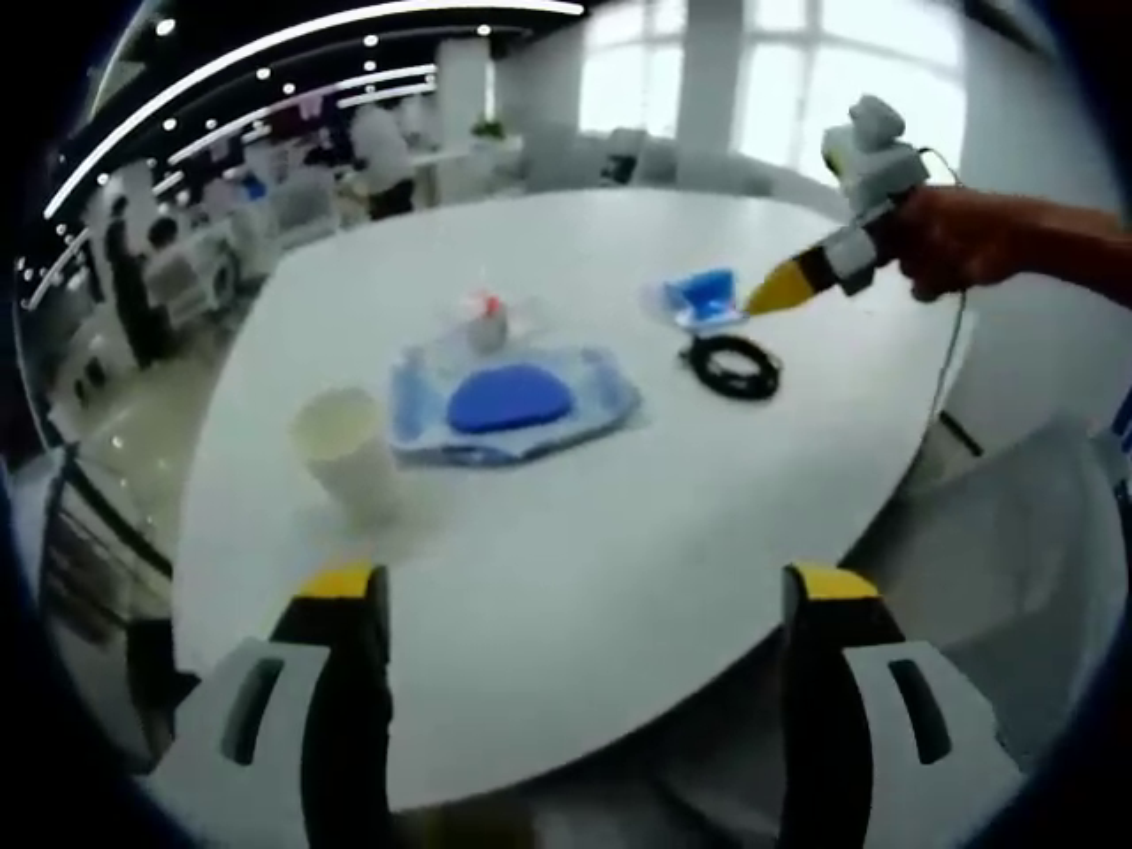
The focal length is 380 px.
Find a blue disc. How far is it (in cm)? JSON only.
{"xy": [512, 398], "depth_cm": 32.2}
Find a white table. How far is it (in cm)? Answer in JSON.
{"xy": [584, 513], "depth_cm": 25.9}
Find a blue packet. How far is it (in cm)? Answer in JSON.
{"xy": [697, 296], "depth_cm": 46.8}
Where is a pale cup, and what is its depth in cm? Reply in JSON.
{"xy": [345, 453], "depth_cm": 18.2}
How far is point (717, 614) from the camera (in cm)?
20.5
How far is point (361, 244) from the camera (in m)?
0.701
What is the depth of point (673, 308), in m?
0.468
